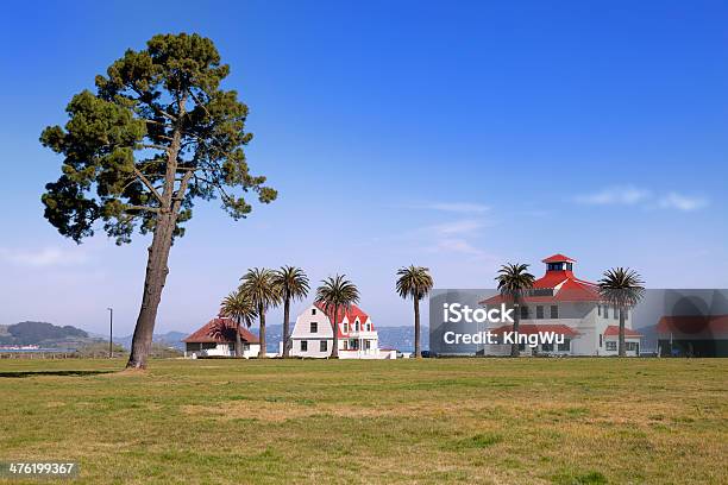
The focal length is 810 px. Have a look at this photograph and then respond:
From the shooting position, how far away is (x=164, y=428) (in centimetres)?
2052

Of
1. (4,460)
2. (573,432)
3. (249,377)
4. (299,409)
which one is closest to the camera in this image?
(4,460)

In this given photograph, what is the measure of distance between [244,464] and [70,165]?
116 ft

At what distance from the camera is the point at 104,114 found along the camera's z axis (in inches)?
1797

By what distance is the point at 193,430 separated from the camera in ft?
65.8

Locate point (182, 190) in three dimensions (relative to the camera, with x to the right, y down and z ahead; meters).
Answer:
(-11.90, -3.39, 53.12)

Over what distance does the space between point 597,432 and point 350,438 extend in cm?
600

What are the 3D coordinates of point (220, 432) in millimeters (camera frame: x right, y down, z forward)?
(-3507, 4642, 19812)

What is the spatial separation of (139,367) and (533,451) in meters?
39.2

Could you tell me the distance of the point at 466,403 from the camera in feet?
91.2

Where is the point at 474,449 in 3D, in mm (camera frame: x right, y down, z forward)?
(2308, 4354, 16984)

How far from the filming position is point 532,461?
51.1ft

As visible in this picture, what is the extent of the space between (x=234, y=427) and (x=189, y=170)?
35288mm

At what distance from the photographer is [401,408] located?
2616 cm

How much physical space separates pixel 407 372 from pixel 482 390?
78.5 feet

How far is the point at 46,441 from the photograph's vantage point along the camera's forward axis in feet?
59.1

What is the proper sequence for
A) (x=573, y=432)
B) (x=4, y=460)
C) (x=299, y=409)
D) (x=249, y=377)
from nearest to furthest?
(x=4, y=460) < (x=573, y=432) < (x=299, y=409) < (x=249, y=377)

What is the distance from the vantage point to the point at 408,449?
17.0 m

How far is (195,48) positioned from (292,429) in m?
37.5

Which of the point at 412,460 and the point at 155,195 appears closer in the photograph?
the point at 412,460

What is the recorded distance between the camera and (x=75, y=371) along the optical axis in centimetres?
5709

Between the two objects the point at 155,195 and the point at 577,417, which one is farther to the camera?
the point at 155,195
